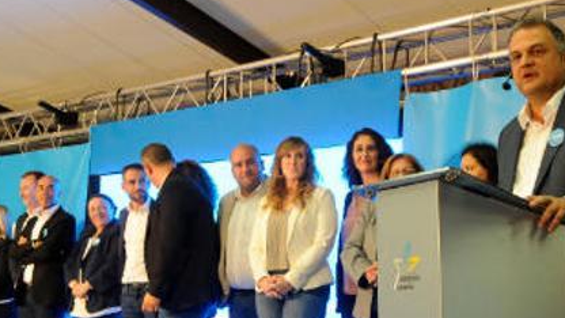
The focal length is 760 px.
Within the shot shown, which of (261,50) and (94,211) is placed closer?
(94,211)

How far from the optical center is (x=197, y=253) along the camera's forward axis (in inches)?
160

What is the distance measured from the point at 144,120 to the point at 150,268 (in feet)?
7.66

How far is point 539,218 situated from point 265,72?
14.6 feet

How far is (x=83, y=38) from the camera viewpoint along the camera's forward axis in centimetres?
661

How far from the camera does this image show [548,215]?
1.58 meters

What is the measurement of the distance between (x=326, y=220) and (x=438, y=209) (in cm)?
229

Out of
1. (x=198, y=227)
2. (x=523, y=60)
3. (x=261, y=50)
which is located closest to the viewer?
(x=523, y=60)

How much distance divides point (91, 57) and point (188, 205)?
3.27m

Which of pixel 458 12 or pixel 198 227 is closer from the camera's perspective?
pixel 198 227

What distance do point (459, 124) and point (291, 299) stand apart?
1.55 metres

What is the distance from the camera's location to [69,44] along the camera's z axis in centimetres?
673

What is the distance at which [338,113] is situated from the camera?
4.98m

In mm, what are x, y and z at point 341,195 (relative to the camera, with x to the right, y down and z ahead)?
(382, 233, 4875)

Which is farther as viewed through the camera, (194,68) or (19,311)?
(194,68)

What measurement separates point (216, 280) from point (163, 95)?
2.91 metres

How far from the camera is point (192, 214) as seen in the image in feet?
13.3

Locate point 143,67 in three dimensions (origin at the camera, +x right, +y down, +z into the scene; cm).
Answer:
(-121, -79, 683)

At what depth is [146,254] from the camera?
4105mm

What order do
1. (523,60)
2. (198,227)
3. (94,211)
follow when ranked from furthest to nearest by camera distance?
1. (94,211)
2. (198,227)
3. (523,60)

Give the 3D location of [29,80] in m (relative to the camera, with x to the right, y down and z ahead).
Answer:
(-2.39, -0.73, 7.50)

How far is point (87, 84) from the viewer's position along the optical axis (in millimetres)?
7393

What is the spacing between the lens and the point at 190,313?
4012 millimetres
